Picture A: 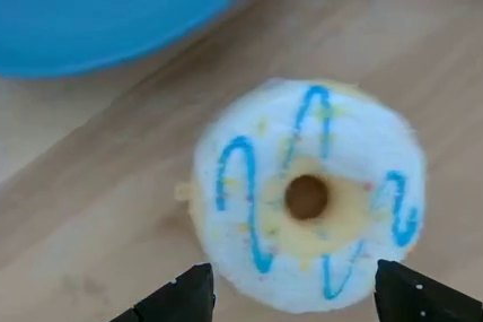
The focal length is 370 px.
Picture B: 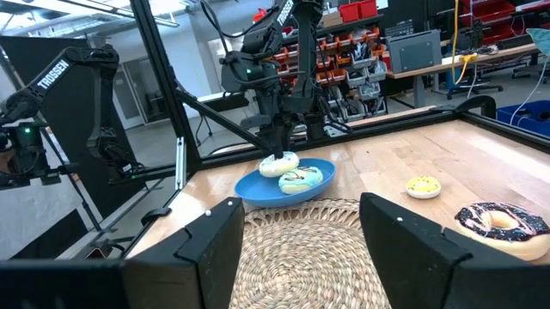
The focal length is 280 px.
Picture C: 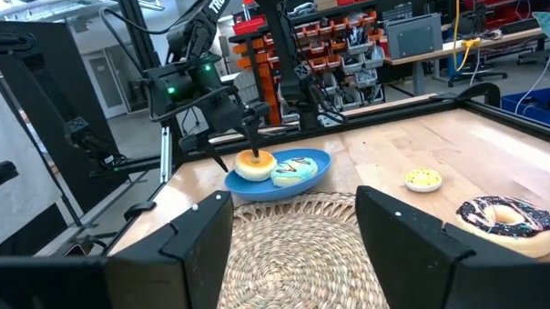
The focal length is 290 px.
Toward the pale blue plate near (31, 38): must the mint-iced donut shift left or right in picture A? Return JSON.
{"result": "left"}
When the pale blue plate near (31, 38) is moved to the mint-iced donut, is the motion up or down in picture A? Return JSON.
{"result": "down"}
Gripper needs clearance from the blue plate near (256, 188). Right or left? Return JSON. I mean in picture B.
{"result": "right"}
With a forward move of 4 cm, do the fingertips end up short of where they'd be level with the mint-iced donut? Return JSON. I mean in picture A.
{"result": false}
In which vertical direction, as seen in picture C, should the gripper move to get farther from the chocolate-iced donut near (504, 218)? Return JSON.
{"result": "up"}
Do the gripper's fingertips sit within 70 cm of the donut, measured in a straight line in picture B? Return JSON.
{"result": true}
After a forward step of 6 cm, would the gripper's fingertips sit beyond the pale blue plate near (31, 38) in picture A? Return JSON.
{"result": true}
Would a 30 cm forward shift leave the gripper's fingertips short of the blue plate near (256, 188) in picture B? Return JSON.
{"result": true}
